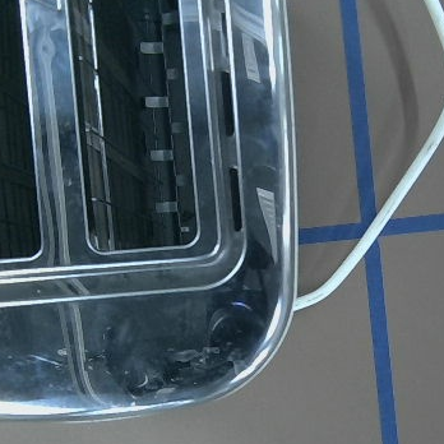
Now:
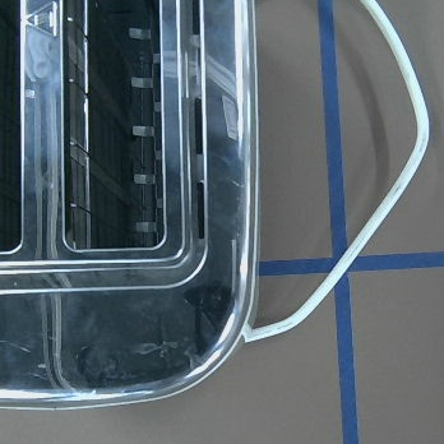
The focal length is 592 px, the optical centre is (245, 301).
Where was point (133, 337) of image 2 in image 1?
[171, 344]
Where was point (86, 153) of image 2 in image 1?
[101, 138]
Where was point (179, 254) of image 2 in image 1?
[215, 251]
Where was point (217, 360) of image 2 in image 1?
[263, 360]
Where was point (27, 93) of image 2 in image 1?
[33, 78]
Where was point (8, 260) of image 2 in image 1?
[29, 268]
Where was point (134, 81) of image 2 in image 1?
[143, 46]
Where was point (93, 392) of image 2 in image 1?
[132, 404]
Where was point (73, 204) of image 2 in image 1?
[92, 198]
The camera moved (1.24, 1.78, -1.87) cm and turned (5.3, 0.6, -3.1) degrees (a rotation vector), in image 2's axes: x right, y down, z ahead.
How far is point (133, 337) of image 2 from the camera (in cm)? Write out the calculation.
In image 1: (171, 344)
Lens distortion: small
Corrected for the turn = (171, 344) rotated by (-5.3, -0.6, 3.1) degrees = (160, 395)
Parallax in y = 395 - 337 = 58 px
Pixels from centre = 395 - 301 = 94 px
Depth = (focal length × move down - pixels from centre × move ahead) / parallax = (592 × 1.78 - 94 × (-1.87)) / 58 = (1053.76 - (-175.78)) / 58 = 1229.54 / 58 = 21.2 cm
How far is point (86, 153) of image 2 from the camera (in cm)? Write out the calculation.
In image 1: (101, 138)
Lens distortion: small
Corrected for the turn = (101, 138) rotated by (-5.3, -0.6, 3.1) degrees = (105, 188)
Parallax in y = 188 - 153 = 35 px
Pixels from centre = 188 - 301 = -113 px
Depth = (focal length × move down - pixels from centre × move ahead) / parallax = (592 × 1.78 - (-113) × (-1.87)) / 35 = (1053.76 - 211.31) / 35 = 842.45 / 35 = 24.1 cm
